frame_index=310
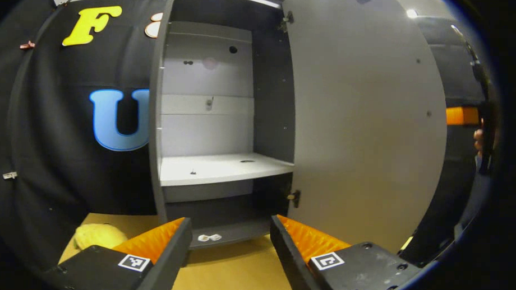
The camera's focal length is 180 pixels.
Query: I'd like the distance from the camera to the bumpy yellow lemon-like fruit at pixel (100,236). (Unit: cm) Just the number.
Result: 29.9
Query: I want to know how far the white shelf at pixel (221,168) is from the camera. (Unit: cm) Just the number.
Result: 44.3
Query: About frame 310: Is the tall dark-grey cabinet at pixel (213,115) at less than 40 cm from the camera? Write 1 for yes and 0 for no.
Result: 0
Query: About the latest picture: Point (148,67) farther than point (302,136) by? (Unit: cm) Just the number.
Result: 16.9
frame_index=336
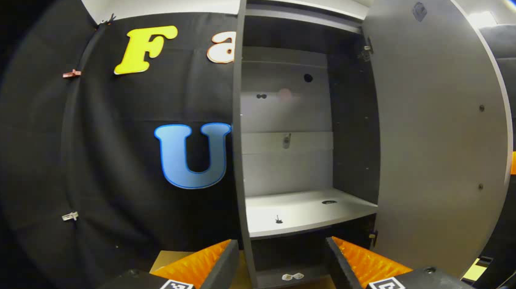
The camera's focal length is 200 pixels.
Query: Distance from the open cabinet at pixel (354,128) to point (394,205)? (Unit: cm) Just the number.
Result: 29.3
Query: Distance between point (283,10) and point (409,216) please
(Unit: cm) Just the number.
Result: 66.6
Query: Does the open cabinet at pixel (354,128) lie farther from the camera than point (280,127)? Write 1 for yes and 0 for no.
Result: 0
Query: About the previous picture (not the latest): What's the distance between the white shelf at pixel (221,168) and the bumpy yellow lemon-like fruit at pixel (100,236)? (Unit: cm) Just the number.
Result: 44.8
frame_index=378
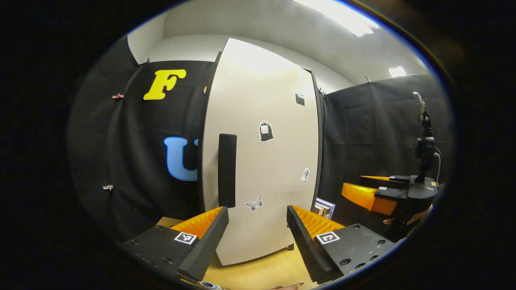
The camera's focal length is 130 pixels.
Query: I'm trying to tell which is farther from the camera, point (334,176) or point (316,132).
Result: point (334,176)
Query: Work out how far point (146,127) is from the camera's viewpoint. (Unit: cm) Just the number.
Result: 61.6
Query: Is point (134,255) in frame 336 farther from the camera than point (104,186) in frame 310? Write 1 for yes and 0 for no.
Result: 1
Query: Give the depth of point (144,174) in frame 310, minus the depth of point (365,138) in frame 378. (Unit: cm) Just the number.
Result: -18.6
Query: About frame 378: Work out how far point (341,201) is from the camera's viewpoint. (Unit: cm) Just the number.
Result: 92.5
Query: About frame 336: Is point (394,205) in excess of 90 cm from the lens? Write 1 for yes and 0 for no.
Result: 0
